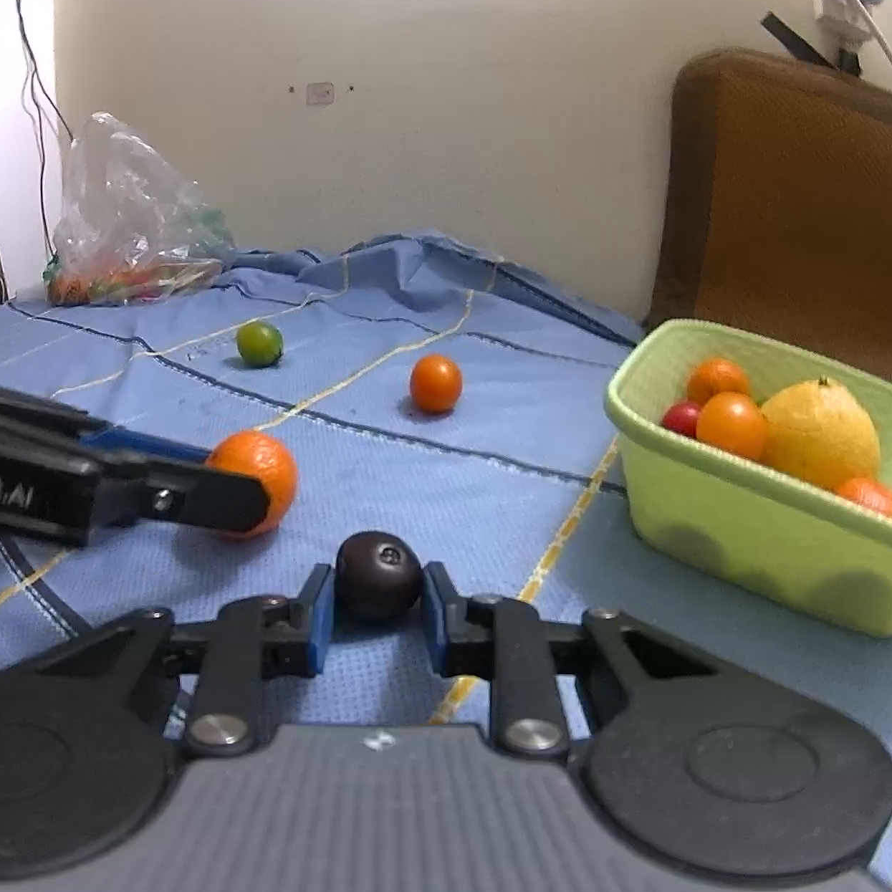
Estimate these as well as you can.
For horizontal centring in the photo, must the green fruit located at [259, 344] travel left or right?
Right.
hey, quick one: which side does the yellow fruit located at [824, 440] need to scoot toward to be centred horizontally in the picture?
Left.
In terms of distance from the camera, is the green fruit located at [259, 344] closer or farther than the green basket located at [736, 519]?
Farther.
